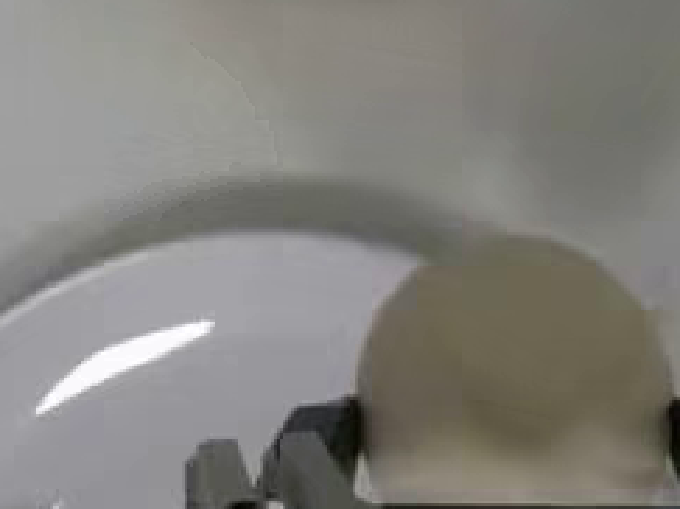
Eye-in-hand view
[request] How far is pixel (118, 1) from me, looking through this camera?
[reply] Roughly 38.2 cm.
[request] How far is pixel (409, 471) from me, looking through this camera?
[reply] Roughly 21.2 cm.
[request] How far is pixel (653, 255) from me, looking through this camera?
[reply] Roughly 38.1 cm.
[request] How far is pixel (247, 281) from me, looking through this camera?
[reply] Roughly 36.5 cm.
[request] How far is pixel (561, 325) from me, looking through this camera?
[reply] Roughly 21.5 cm.
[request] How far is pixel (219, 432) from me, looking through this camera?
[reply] Roughly 36.5 cm.
